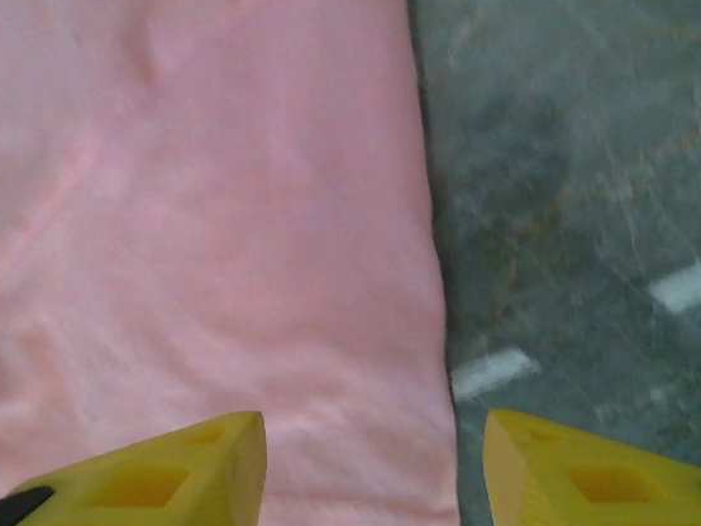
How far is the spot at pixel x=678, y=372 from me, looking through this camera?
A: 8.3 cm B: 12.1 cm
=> B
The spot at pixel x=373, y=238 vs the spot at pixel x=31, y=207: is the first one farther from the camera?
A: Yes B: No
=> B
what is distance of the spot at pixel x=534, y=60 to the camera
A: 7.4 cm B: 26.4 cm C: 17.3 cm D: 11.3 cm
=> D
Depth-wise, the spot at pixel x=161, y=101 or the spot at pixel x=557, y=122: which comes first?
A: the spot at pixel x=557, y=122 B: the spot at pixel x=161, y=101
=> A
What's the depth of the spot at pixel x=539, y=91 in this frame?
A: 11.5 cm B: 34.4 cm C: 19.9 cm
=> A
